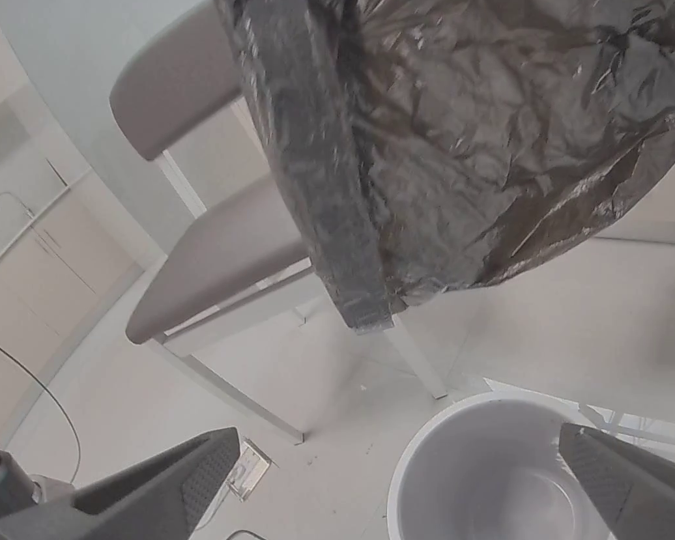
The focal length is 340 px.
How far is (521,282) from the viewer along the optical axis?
0.715 m

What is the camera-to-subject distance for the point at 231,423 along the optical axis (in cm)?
87.6

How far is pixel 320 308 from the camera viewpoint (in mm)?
1033

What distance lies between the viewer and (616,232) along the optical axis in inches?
24.43
